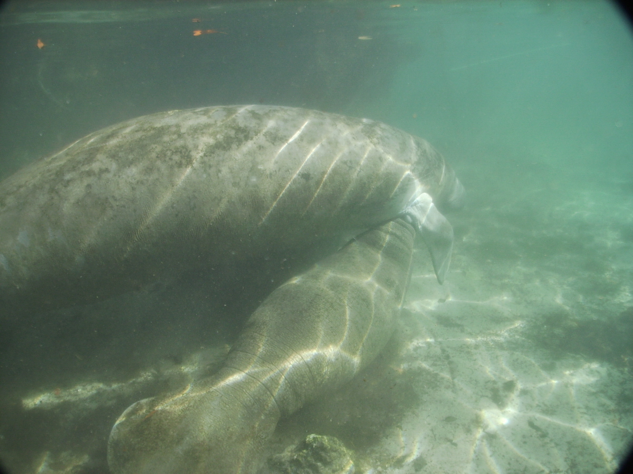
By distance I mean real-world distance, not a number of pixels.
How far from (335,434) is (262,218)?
2304 mm

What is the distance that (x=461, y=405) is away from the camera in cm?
332

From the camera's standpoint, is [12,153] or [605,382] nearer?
[605,382]

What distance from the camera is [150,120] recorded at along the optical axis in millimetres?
3338

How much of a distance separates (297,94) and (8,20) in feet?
46.7

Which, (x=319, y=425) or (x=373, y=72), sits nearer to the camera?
(x=319, y=425)

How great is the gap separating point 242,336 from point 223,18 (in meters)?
20.7

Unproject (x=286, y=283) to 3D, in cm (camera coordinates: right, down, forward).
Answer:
(-36, 55, 350)

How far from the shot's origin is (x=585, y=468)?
9.29 ft

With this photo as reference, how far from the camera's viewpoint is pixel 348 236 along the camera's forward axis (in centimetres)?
407

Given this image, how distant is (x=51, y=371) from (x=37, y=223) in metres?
1.73

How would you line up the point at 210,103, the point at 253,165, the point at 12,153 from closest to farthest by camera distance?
the point at 253,165, the point at 12,153, the point at 210,103

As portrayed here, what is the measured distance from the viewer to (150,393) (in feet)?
10.4

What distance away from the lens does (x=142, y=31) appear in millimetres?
18938

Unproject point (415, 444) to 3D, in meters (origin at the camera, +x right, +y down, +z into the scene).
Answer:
(0.97, 2.03, 2.87)

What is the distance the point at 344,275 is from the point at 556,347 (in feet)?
11.6

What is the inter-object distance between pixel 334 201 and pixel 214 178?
1390 mm

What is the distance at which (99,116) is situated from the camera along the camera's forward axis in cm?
1656

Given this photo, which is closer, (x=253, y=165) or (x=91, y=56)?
(x=253, y=165)

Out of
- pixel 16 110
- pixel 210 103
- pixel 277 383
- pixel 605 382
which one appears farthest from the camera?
pixel 16 110

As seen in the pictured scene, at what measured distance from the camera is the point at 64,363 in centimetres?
323

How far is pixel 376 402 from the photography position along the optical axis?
127 inches

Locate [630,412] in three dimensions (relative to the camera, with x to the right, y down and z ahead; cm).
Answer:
(366, 205, 343)
